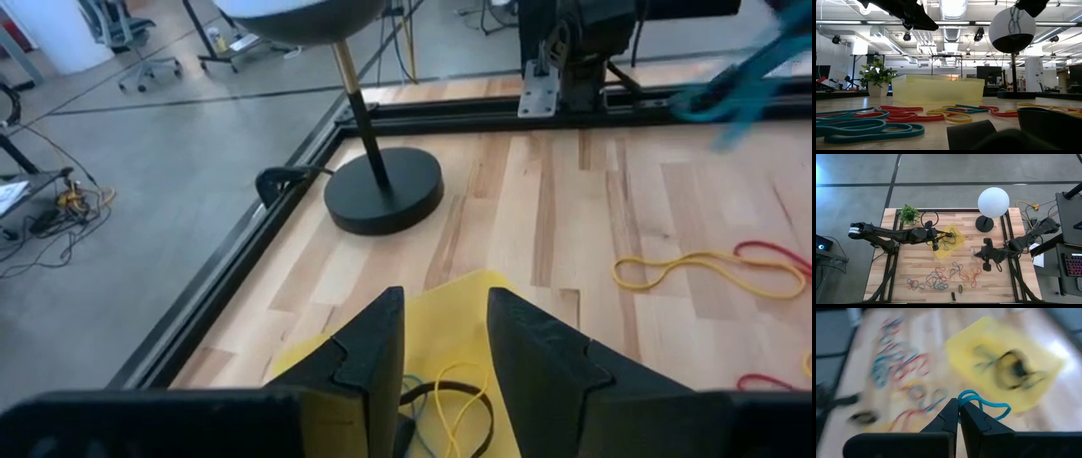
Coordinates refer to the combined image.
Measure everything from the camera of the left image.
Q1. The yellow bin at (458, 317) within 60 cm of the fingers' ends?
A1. Yes.

